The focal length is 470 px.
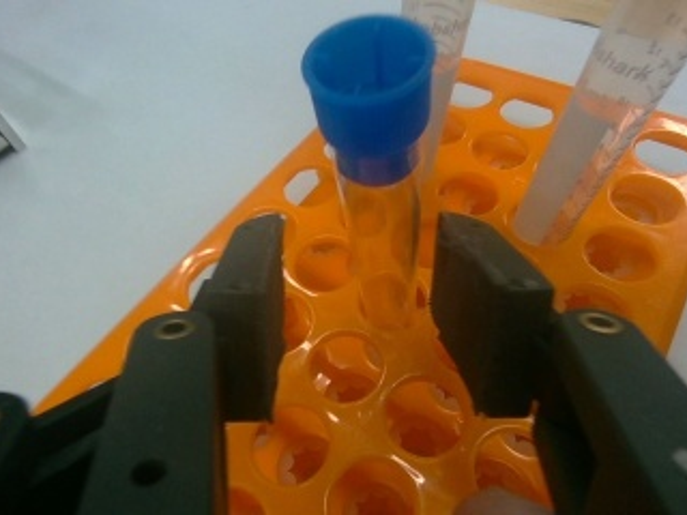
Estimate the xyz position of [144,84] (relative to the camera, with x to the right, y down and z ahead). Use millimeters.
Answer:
(-123, -107, 283)

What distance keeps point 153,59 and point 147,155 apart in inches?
3.75

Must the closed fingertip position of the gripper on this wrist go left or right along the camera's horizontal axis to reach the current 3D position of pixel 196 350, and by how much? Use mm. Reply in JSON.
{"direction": "left", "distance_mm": 25}

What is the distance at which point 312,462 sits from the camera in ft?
0.35

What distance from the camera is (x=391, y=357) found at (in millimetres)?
119

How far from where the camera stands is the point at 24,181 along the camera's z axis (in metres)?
0.24

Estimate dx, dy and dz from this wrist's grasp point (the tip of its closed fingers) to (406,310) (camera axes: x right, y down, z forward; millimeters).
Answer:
(11, 7, 5)

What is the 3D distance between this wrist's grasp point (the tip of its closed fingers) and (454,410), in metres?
0.04

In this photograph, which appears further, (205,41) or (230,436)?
(205,41)

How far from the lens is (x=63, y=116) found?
0.888 ft

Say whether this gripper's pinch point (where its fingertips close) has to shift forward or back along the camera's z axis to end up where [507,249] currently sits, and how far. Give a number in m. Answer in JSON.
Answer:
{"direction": "back", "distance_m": 0.029}

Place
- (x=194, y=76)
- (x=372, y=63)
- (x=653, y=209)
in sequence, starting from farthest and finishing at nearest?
(x=194, y=76) → (x=653, y=209) → (x=372, y=63)

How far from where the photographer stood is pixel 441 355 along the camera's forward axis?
0.12 m

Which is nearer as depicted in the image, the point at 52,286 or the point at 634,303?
the point at 634,303

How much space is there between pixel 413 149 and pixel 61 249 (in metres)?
0.20

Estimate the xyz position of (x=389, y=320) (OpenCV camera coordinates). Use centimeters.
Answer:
(1.2, 1.6, 11.9)

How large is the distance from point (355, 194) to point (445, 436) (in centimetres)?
6.6

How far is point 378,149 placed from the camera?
63 mm

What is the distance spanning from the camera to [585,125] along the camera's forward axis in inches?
4.13

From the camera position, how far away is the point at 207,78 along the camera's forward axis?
280 millimetres

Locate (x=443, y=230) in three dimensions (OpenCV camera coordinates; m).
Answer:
(0.020, -0.005, 0.094)

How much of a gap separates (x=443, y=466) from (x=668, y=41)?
0.309 ft

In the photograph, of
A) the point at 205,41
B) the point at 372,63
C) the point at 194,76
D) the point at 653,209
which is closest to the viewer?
the point at 372,63

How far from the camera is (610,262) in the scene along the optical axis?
0.441 feet

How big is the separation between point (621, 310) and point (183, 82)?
10.29 inches

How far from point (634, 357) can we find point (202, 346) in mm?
60

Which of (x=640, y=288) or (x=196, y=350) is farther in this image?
(x=640, y=288)
